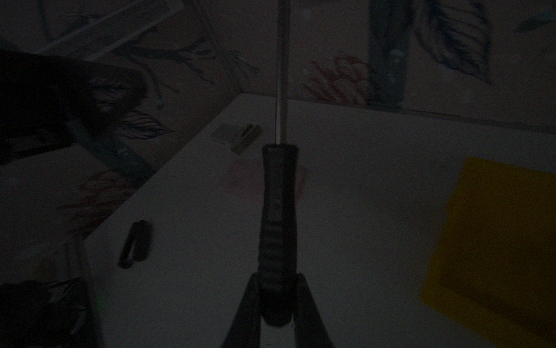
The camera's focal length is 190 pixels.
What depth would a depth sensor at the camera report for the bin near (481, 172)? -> 24.9 cm or so.
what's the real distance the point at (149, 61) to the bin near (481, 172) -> It comes to 83.6 cm.
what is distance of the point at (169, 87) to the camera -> I'd say 68.5 cm.
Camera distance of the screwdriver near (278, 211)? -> 8.2 cm from the camera.
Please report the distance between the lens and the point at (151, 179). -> About 65.2 cm from the camera.
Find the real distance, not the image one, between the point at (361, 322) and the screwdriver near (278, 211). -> Around 26.9 cm.
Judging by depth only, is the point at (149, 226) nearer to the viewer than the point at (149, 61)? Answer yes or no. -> Yes.
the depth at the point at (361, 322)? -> Estimated at 25.7 cm.
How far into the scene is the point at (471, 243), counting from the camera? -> Its depth is about 26.3 cm.
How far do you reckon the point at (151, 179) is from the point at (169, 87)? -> 30.4 cm or so.
